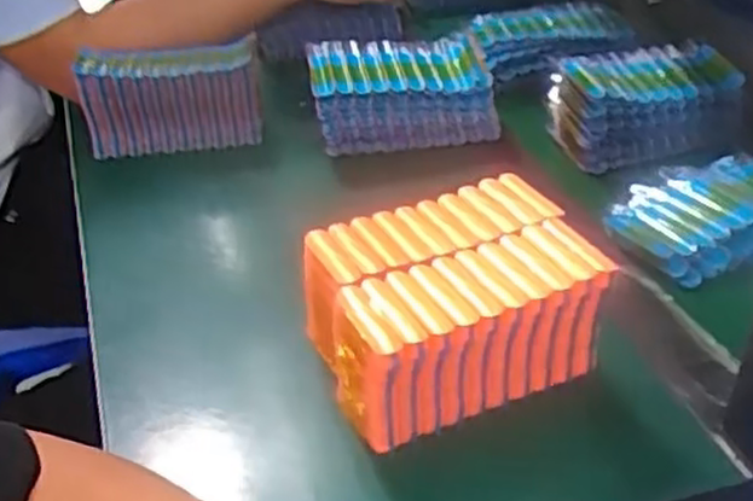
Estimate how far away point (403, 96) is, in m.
0.78
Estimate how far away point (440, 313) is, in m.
0.54
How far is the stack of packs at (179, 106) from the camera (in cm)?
83.7
